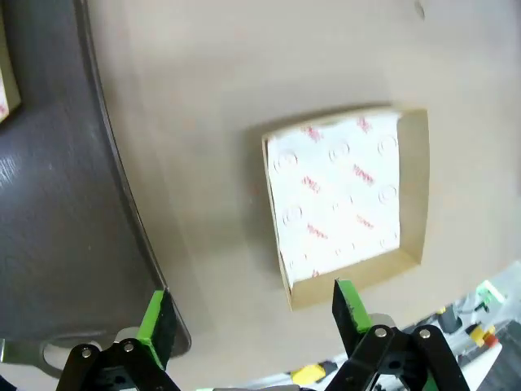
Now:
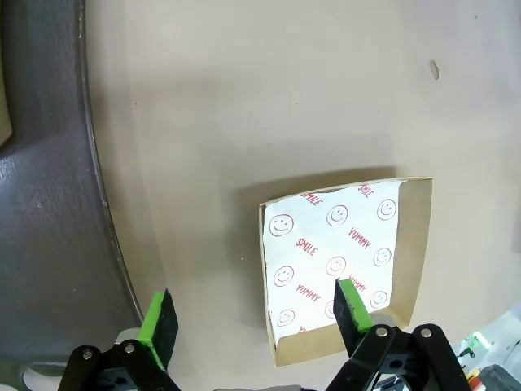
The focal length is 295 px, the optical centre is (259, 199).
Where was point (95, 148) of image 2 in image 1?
[102, 105]
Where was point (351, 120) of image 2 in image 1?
[343, 60]
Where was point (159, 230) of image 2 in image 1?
[168, 177]
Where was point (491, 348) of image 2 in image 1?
[505, 301]
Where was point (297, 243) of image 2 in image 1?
[302, 181]
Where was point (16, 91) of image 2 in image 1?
[23, 64]
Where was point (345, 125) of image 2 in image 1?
[337, 64]
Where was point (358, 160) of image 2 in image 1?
[354, 98]
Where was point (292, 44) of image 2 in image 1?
out of view
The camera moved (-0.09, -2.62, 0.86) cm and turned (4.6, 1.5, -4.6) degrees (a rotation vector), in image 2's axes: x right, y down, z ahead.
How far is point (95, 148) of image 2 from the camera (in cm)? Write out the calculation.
In image 1: (102, 105)
Lens distortion: too large to triangulate
Estimated depth ≈ 17.1 cm
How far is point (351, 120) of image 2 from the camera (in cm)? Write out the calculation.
In image 1: (343, 60)
Lens distortion: too large to triangulate
Estimated depth ≈ 19.8 cm
